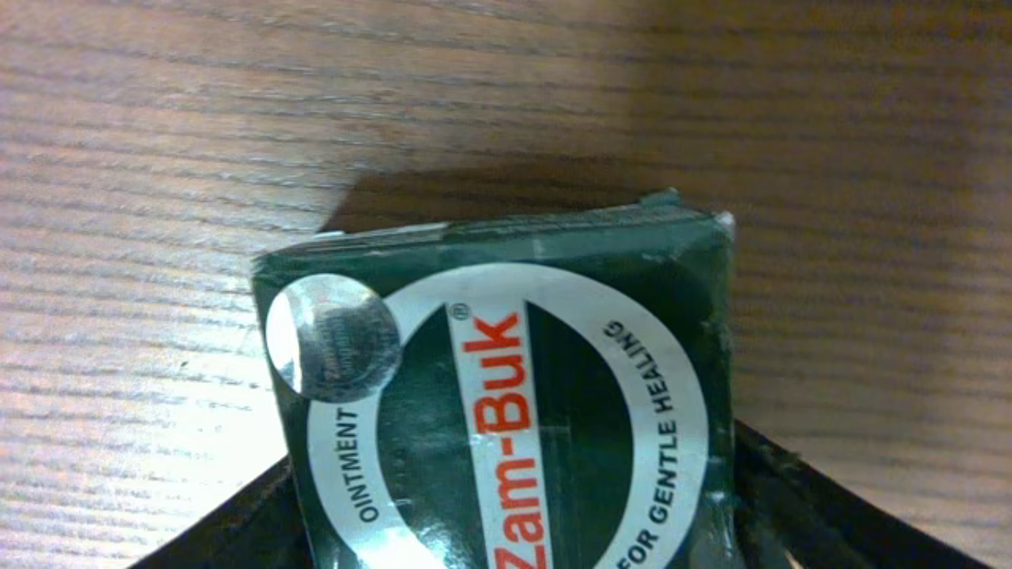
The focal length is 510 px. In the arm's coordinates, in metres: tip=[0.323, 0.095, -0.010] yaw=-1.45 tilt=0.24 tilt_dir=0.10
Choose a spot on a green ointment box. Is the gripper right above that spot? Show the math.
Green ointment box: at (500, 350)
Going straight down, the gripper lands at: (500, 470)
Offset right in the picture: about 0.000 m
Offset up in the picture: about 0.031 m
Picture right, in the arm's axes = (cos(yaw), sin(yaw)) = (cos(-1.45), sin(-1.45)) = (0.121, -0.993)
Picture up, in the arm's axes = (-sin(yaw), cos(yaw)) = (0.993, 0.121)
Move = offset right * picture right + offset up * picture up = 0.000 * (0.121, -0.993) + 0.031 * (0.993, 0.121) = (0.031, 0.004) m
New position = tip + move = (0.323, 0.095) + (0.031, 0.004) = (0.354, 0.099) m
Length of the move = sqrt(0.031^2 + 0.004^2) = 0.031 m
Lined up (within 0.02 m)? 0.031 >= 0.02, so no
